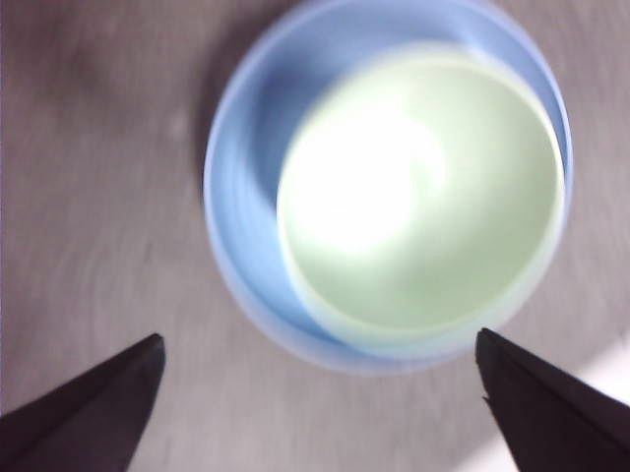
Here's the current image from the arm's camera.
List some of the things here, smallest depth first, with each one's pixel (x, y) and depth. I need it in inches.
- blue bowl: [264, 101], 8.6 in
- light green bowl: [420, 199], 10.1 in

